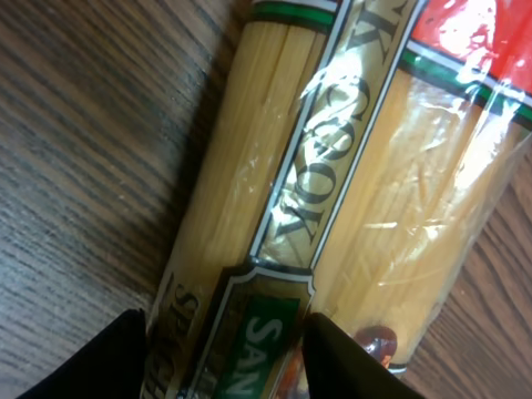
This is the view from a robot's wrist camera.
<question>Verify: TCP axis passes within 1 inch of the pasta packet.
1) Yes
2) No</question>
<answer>2) No</answer>
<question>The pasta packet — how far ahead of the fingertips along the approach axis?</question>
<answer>0.4 inches</answer>
